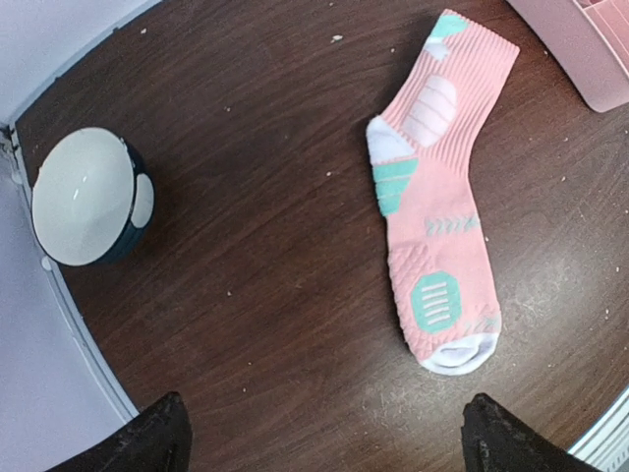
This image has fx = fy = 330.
(1) Assuming grippers parked at each side edge of the image and the closer one picks things up, will the left gripper pick up the pink divided tray at (582, 44)?
Solution: no
(2) Of left or right, which half of the picture lacks the pink sock at (420, 142)?
Solution: left
